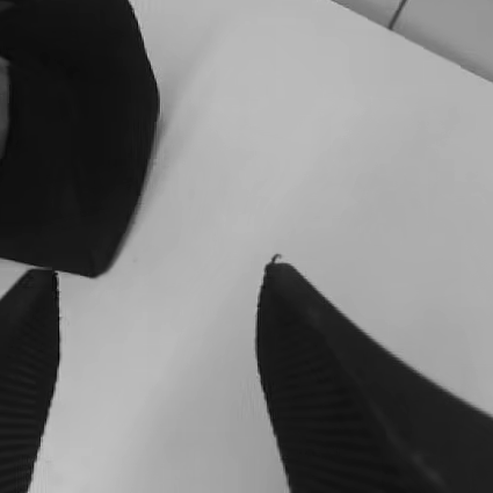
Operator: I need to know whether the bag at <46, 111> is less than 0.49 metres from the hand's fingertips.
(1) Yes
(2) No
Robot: 1
